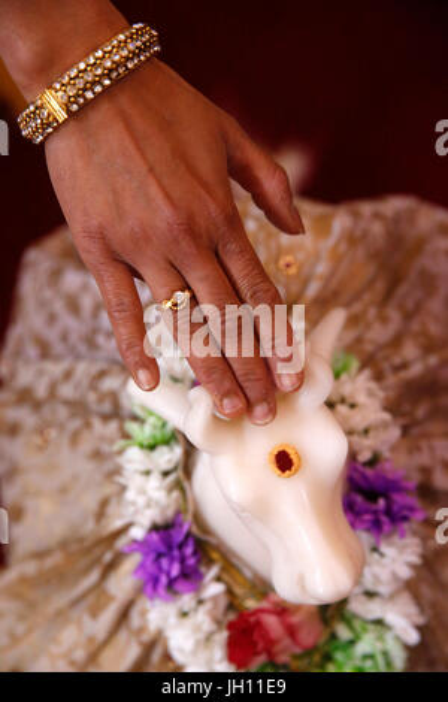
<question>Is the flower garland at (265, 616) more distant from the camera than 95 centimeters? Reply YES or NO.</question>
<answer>NO</answer>
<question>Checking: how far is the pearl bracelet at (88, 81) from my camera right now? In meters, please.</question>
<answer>That's 0.412 meters.</answer>
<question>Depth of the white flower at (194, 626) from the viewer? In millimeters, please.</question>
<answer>Approximately 497 millimeters.</answer>
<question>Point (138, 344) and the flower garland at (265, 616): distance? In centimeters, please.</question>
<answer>About 16.3 centimeters, straight-line.</answer>
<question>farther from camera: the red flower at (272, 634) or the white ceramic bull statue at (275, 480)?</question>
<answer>The red flower is further away.</answer>
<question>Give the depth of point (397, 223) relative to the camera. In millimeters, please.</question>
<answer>Its depth is about 668 millimeters.</answer>
